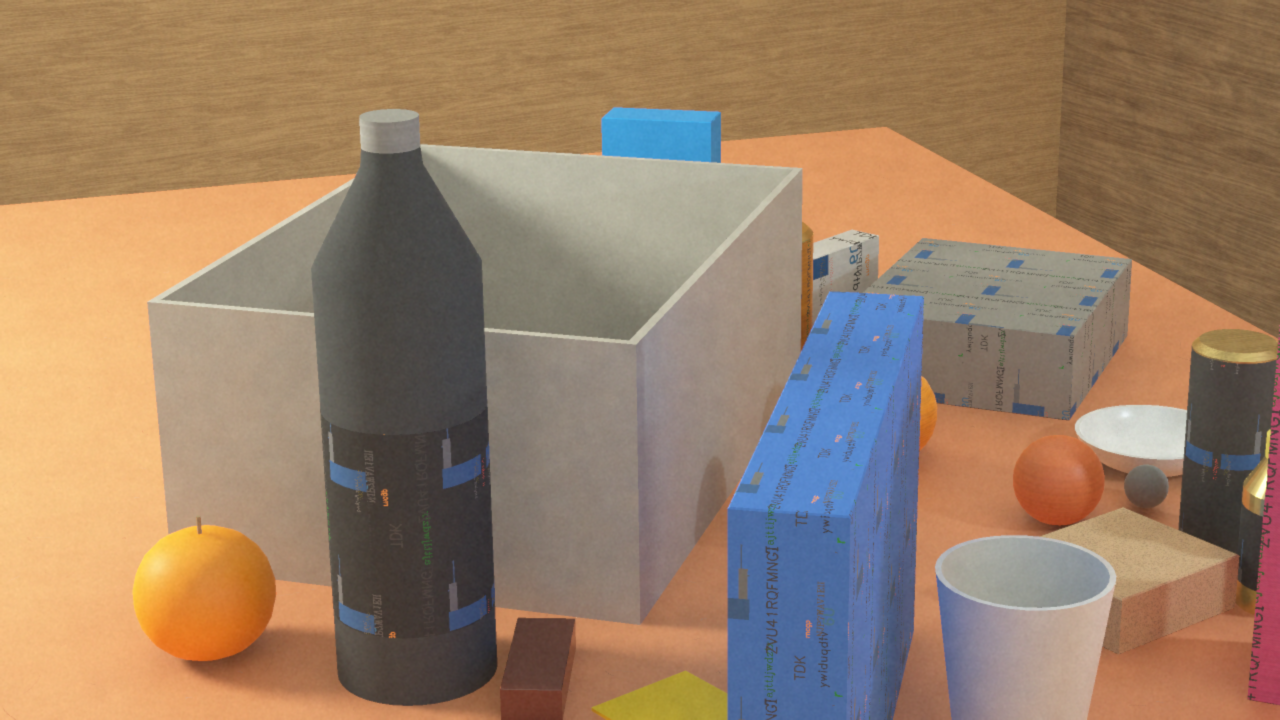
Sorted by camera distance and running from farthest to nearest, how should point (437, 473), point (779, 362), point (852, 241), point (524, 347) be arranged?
1. point (852, 241)
2. point (779, 362)
3. point (524, 347)
4. point (437, 473)

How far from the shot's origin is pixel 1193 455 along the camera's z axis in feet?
4.352

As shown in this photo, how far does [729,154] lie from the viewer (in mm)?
2310

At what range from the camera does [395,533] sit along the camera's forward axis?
3.761 ft

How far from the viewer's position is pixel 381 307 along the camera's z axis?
1.106 meters

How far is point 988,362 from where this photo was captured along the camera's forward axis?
157.6cm

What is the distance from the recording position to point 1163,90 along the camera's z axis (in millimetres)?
4537

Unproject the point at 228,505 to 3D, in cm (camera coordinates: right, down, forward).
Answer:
(-24.7, 8.7, 132.5)

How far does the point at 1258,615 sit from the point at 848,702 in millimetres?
316

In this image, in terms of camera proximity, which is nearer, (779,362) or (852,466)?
(852,466)

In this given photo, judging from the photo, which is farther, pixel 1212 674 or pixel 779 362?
pixel 779 362

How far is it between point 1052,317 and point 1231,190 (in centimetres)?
296.6

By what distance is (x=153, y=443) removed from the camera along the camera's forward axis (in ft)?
5.080

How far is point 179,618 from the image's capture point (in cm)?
119.5

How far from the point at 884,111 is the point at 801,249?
3.118m

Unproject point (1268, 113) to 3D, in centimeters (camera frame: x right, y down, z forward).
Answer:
(121.3, -47.6, 426.7)

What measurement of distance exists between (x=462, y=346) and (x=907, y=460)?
23.8 centimetres

